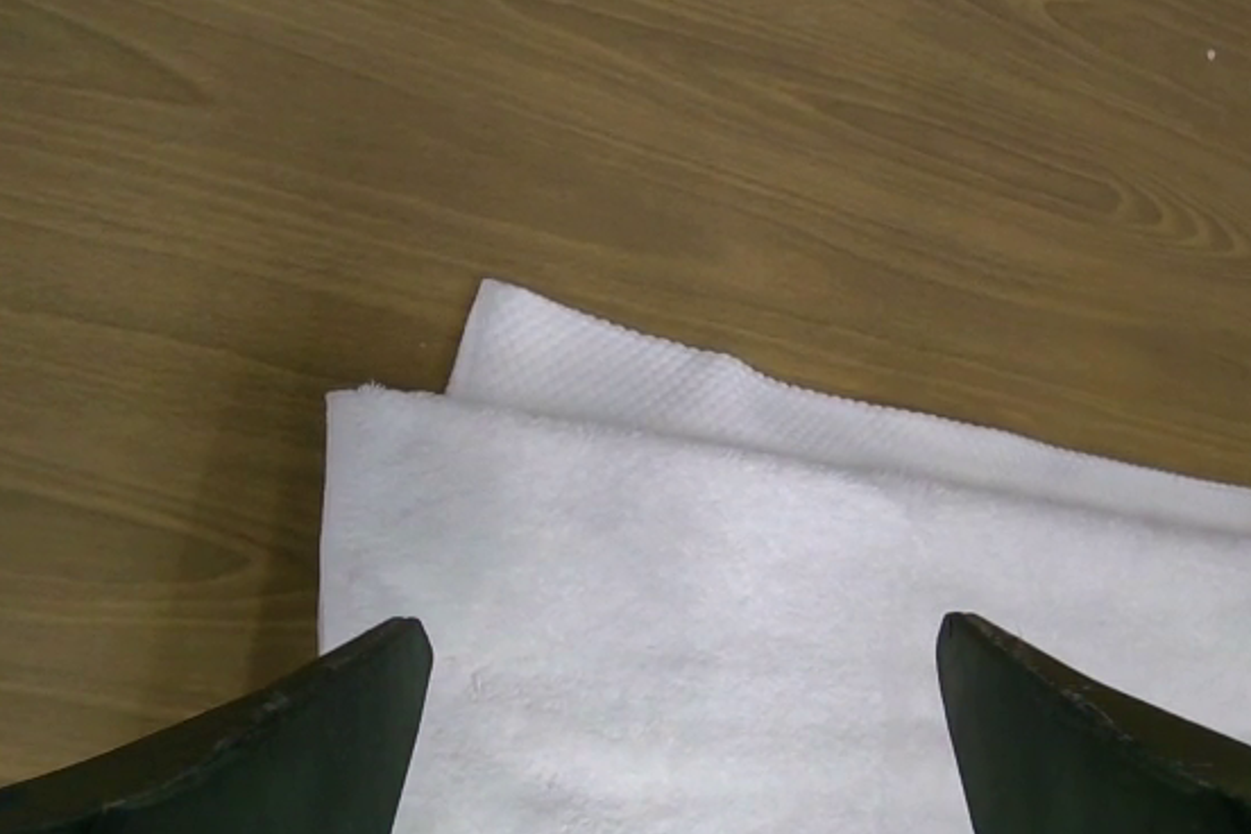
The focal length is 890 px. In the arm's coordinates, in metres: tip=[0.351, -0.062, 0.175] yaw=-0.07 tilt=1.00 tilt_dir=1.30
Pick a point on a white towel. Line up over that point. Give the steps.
White towel: at (542, 356)
Spot straight below the gripper: (555, 618)
Error right in the image ≈ -0.002 m
Error up in the image ≈ 0.089 m
Image right, in the arm's axes = (cos(yaw), sin(yaw)) = (cos(-0.07), sin(-0.07)) = (0.998, -0.070)
Image up, in the arm's axes = (-sin(yaw), cos(yaw)) = (0.070, 0.998)
Move = error right × image right + error up × image up = -0.002 × (0.998, -0.070) + 0.089 × (0.070, 0.998) = (0.004, 0.089) m
Goal = tip + move = (0.351, -0.062) + (0.004, 0.089) = (0.355, 0.027) m
Length of the move = √(0.004² + 0.089²) = 0.089 m
Lined up to begin with (within 0.02 m)? 0.089 ≥ 0.02, so no
